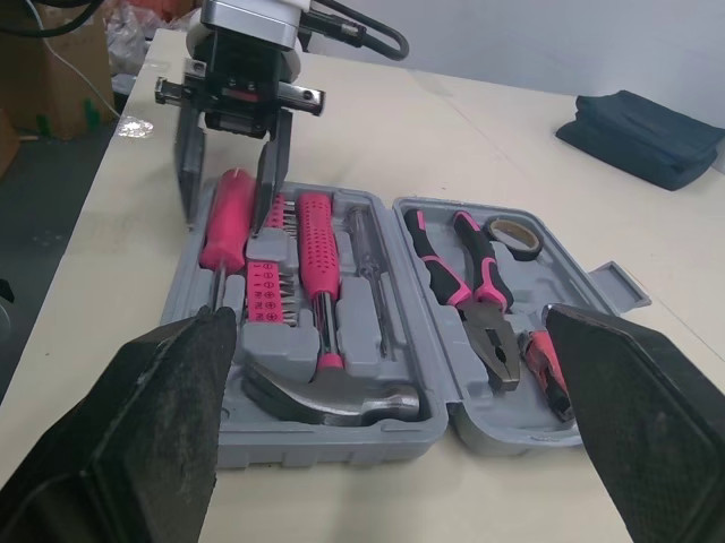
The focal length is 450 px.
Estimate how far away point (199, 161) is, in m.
0.24
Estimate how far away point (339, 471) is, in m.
0.17
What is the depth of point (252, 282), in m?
0.23
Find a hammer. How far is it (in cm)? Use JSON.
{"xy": [335, 398], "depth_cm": 18.2}
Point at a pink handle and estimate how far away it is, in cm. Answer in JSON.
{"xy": [228, 229], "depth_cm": 24.5}
